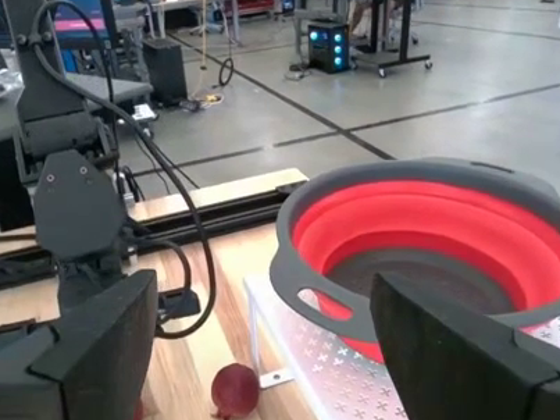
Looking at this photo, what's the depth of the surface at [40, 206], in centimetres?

30.3 centimetres

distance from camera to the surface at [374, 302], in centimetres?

10.9 centimetres

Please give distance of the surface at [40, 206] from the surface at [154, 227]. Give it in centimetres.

42.4 centimetres

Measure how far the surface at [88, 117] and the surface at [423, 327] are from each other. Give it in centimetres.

37.9 centimetres

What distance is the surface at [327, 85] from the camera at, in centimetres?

459.1 centimetres

